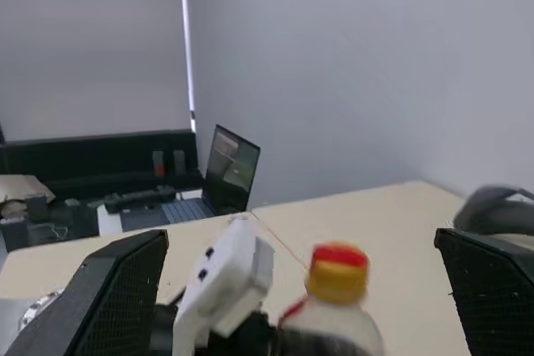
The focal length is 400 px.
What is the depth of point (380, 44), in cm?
87.5
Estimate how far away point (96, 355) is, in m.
0.064
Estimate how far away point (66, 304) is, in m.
0.066
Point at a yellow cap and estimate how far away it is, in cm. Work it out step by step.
Position in the image: (338, 274)
Endpoints: (333, 302), (344, 243)
Apparent span = sqrt((344 - 333)**2 + (302 - 243)**2) = 60 px
Actual span ~ 3.1 cm
Distance from the camera = focal length * actual span / apparent span = 400 * 3.1 / 60 = 20.7 cm
